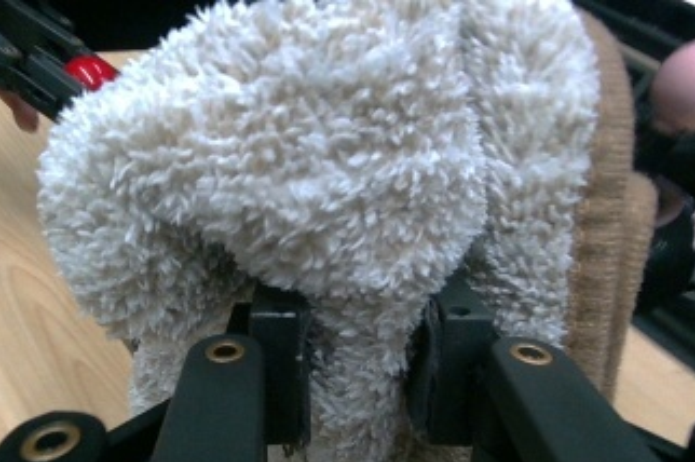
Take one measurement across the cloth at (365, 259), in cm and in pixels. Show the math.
Real size ≈ 10.0 cm
Opposite edges: (55, 259), (573, 259)
Apparent size = 573 - 55 = 518 px
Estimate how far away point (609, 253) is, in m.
0.091
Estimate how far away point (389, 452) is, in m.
0.098
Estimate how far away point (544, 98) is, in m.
0.084
